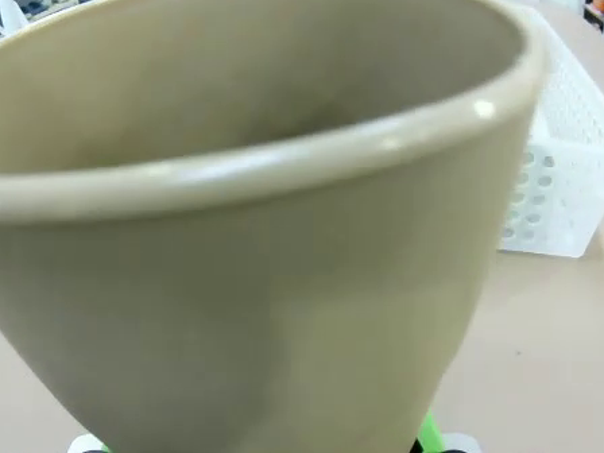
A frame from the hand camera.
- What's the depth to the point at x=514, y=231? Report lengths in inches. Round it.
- Its depth is about 9 in.
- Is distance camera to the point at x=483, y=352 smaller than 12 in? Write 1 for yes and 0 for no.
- 1
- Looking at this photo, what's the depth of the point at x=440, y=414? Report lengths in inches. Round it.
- Around 7 in.
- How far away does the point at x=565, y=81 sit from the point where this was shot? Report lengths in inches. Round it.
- It's about 12 in away.
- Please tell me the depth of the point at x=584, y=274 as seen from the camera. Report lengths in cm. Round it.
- About 24 cm from the camera.
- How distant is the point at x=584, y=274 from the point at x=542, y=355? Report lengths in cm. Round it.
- Around 7 cm, point to point.
